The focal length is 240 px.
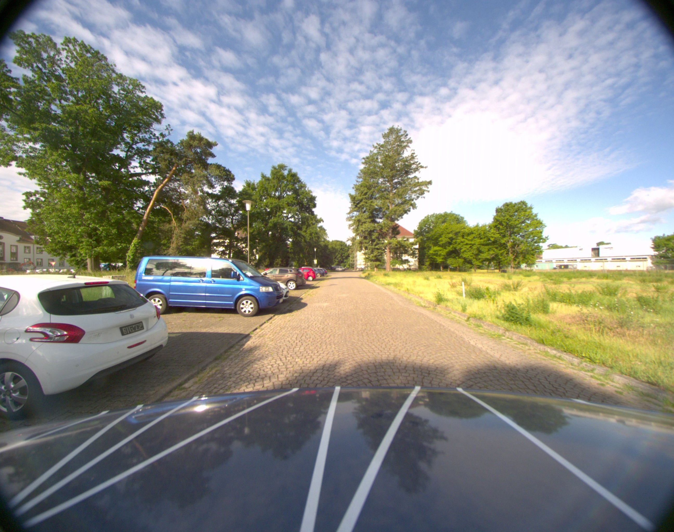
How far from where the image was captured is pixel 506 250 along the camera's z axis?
114 ft

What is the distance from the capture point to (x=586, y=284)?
19.3 meters

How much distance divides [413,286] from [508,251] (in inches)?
1305

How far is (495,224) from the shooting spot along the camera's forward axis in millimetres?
36531

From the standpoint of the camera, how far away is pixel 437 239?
5501cm

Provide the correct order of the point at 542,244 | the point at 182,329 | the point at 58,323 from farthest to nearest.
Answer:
the point at 542,244 > the point at 182,329 > the point at 58,323

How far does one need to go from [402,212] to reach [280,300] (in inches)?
1489

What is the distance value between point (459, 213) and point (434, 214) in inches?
276

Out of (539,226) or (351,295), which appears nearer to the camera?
(351,295)

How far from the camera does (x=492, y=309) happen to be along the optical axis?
299 inches

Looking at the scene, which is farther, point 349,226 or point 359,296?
point 349,226

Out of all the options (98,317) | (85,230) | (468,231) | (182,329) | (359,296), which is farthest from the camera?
(468,231)

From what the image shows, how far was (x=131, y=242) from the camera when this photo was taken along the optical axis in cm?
3029

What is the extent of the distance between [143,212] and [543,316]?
4589cm

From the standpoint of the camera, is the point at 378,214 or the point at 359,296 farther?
the point at 378,214

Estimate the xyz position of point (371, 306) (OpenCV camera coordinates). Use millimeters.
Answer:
(1404, 1577, 9957)

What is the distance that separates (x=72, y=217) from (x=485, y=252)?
5591 cm

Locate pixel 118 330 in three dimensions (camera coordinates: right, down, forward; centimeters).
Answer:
(-289, 82, 312)

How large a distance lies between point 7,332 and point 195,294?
527cm

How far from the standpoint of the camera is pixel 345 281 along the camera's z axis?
2538 centimetres

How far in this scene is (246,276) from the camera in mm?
7964

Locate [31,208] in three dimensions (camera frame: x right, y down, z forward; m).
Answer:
(-53.71, -10.47, 41.40)

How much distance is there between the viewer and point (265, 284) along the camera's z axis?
824 cm
